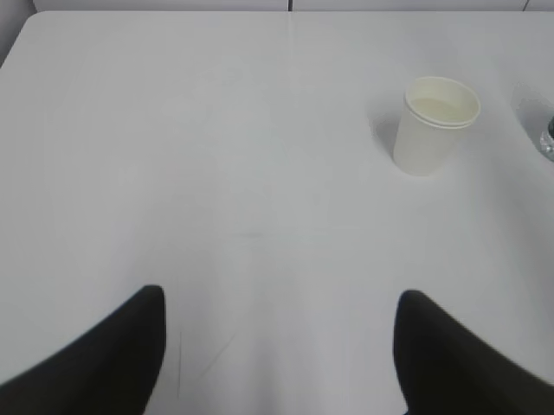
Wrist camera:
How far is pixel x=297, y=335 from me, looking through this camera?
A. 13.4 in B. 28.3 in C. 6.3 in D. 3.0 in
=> A
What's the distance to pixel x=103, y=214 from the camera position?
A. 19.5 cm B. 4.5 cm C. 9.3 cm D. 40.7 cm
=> D
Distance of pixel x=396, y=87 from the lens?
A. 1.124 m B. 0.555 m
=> B
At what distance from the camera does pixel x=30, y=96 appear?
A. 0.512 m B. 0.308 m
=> A
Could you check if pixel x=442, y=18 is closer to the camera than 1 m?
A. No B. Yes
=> B
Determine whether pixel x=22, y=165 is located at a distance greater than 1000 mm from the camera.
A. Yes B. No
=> B
